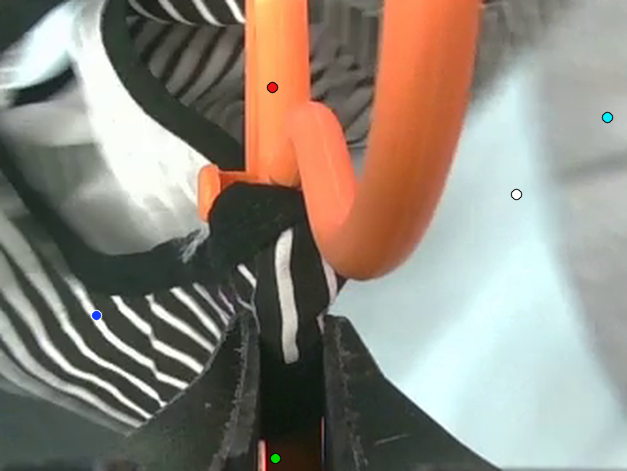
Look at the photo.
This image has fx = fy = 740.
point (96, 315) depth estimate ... 172 millimetres
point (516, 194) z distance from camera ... 361 millimetres
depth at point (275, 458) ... 119 millimetres
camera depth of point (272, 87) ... 137 millimetres
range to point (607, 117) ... 350 millimetres
